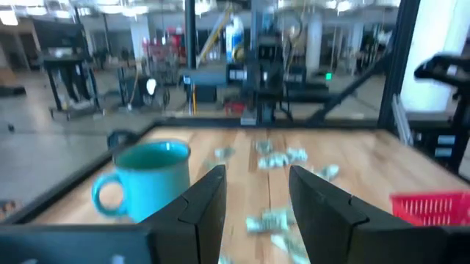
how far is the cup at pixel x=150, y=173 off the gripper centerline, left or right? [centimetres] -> 12.3 centimeters to the left
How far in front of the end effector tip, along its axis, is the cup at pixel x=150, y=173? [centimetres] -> 17.6 centimeters
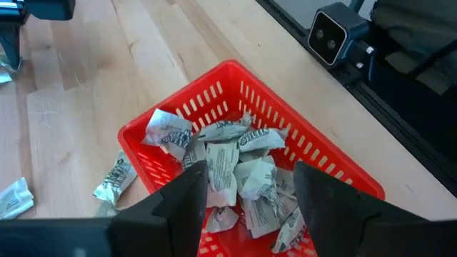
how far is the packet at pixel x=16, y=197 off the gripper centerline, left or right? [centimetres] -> 20.3 centimeters to the left
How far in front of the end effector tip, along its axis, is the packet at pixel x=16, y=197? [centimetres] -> 7.6 centimeters
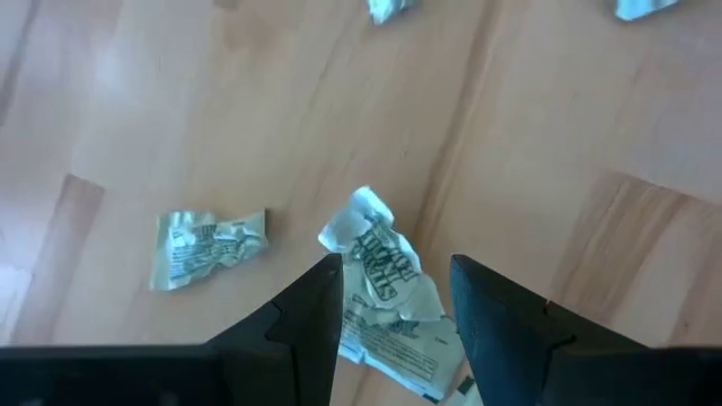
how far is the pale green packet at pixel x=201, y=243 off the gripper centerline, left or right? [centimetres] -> 7.8 centimeters to the left
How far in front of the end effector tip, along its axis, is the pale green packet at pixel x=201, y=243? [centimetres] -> 4.1 centimeters
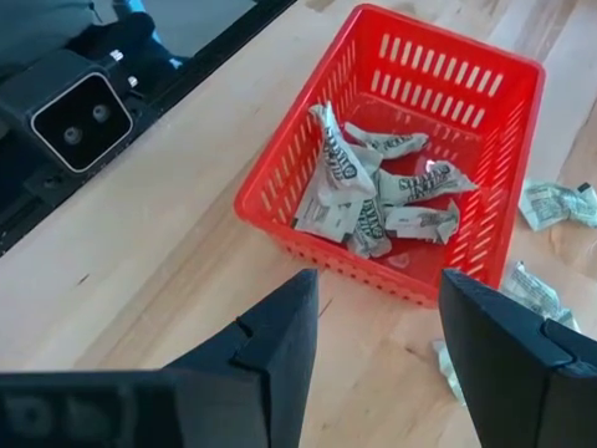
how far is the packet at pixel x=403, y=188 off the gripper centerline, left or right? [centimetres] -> 1.9 centimeters to the right
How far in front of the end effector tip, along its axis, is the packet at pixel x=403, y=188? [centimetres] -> 11.9 centimeters
